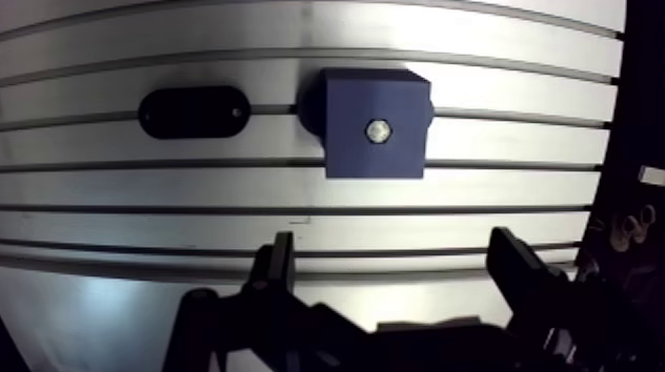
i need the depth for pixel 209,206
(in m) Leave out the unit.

0.383

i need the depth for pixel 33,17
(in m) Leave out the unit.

0.290

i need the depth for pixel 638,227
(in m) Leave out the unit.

1.436

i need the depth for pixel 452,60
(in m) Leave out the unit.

0.341

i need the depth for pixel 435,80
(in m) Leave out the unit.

0.342

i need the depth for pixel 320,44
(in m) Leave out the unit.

0.326

